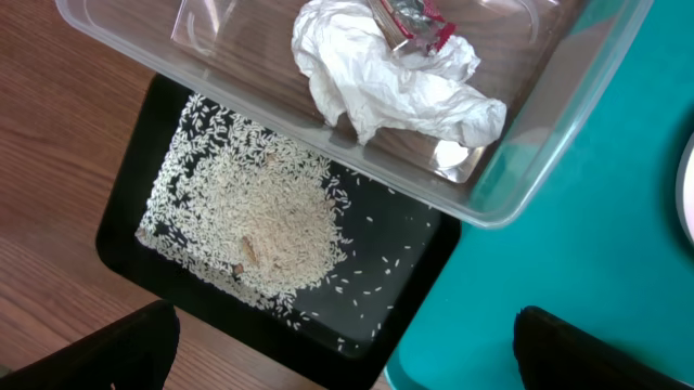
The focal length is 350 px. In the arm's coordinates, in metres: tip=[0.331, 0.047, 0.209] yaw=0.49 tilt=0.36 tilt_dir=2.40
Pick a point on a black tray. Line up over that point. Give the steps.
Black tray: at (348, 368)
Going straight down, the gripper lands at: (378, 205)
Error right in the picture ≈ -0.023 m
Error up in the picture ≈ -0.151 m
Picture right, in the arm's axes = (cos(yaw), sin(yaw)) = (cos(0.49), sin(0.49)) = (0.882, 0.471)
Picture up, in the arm's axes = (-sin(yaw), cos(yaw)) = (-0.471, 0.882)
Move = error right × picture right + error up × picture up = -0.023 × (0.882, 0.471) + (-0.151) × (-0.471, 0.882) = (0.051, -0.144) m
Target = tip + move = (0.331, 0.047) + (0.051, -0.144) = (0.382, -0.097) m
Distance to move = √(0.051² + (-0.144)²) = 0.153 m
Lined up before the move (within 0.02 m)? 0.153 ≥ 0.02, so no
